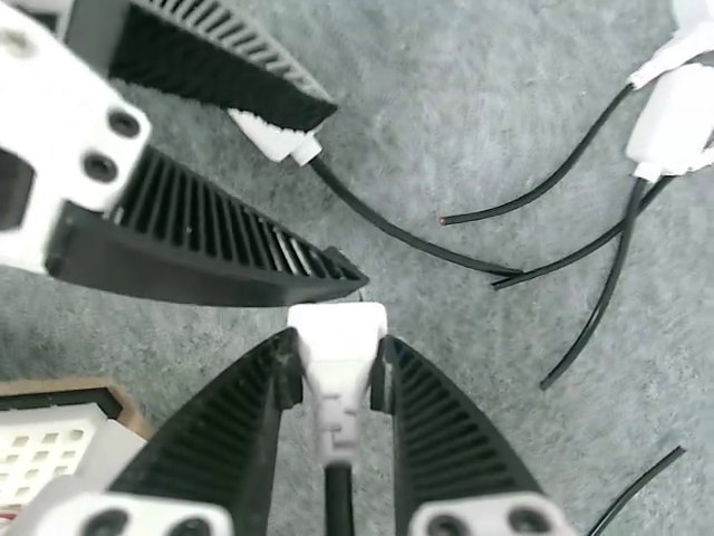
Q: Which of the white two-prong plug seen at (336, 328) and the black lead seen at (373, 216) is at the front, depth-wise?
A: white two-prong plug
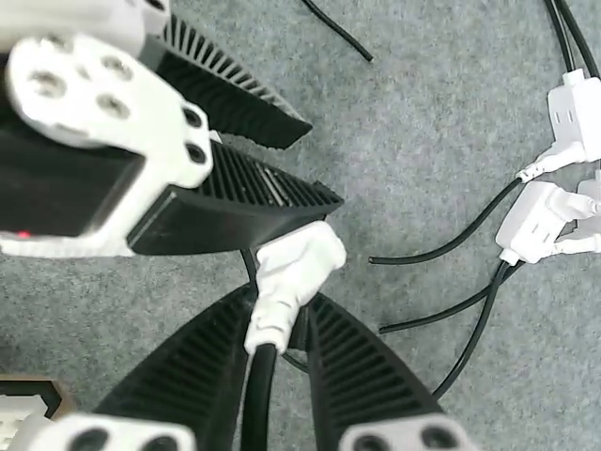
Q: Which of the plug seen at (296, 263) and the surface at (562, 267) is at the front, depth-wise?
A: plug seen at (296, 263)
